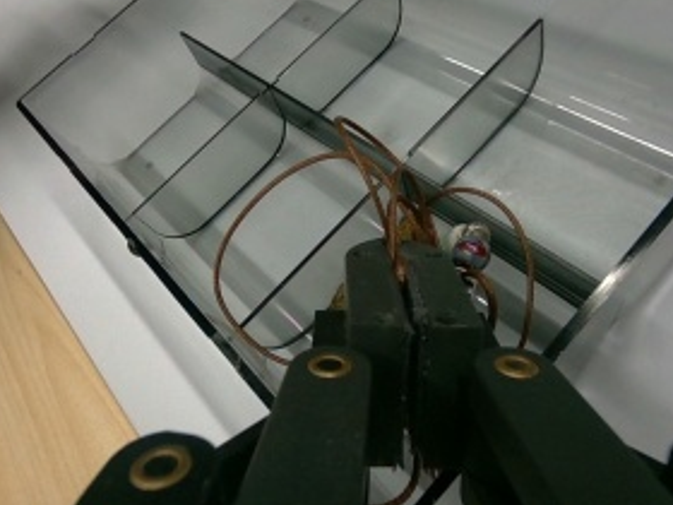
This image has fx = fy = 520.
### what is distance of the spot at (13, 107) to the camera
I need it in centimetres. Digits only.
26.9

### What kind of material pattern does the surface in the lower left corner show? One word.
Woodgrain

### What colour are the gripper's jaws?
The gripper's jaws are black.

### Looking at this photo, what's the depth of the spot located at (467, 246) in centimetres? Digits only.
12.3

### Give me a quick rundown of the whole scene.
A gripper is holding a looped, thin brown cord with a small shiny piece hanging by it. Behind it is a clear plastic organiser with several dividers, tilted in view on a white surface. A strip of light wood shows at the lower left.

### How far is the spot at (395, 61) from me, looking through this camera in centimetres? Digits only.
18.9

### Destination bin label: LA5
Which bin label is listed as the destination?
The destination bin label is LA5.

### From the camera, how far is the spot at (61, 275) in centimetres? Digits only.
19.6

